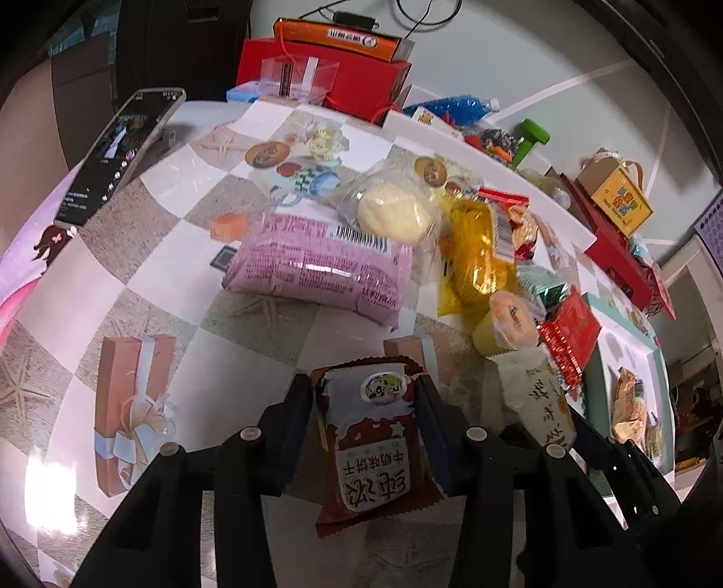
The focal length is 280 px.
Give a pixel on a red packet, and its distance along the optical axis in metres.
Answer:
(570,335), 0.181 metres

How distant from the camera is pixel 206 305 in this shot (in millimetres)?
148

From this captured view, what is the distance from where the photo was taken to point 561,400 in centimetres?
12.9

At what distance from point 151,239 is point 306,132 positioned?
197 mm

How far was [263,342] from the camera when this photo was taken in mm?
148

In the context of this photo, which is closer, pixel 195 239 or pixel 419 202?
pixel 195 239

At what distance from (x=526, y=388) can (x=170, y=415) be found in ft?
0.627

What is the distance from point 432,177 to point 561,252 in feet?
0.701

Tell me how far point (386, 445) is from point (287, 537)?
73mm

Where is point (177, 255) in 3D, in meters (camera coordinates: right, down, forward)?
(-0.122, -0.038, 0.154)

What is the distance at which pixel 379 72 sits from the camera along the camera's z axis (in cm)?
33.6

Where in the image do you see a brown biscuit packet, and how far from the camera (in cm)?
[375,443], 10.9 cm

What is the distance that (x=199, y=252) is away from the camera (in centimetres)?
16.1

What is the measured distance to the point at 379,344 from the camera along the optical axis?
0.169 m

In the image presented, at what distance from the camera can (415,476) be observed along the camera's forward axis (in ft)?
0.353

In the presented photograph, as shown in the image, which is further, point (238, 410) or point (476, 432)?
point (238, 410)

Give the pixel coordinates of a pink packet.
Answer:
(316, 267)

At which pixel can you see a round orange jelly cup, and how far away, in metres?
(511, 312), 0.161 metres

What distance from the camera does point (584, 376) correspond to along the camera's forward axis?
219mm

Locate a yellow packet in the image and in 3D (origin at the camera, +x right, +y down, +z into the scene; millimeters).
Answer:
[475, 253], at (81, -40, 181)

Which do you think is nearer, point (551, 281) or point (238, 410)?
point (238, 410)

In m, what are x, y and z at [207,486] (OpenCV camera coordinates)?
(-0.047, 0.053, 0.063)

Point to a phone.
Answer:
(118, 154)
